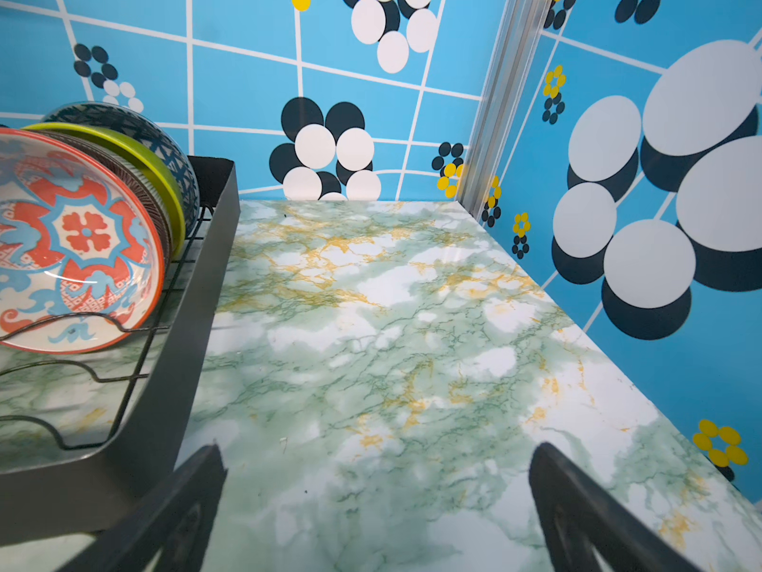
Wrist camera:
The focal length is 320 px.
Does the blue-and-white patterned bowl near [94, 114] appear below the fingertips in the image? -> No.
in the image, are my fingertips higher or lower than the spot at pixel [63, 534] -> Higher.
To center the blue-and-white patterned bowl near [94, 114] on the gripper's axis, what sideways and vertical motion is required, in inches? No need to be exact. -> Left: 8 inches, up: 3 inches.
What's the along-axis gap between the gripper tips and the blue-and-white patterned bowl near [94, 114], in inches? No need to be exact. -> 8 inches.
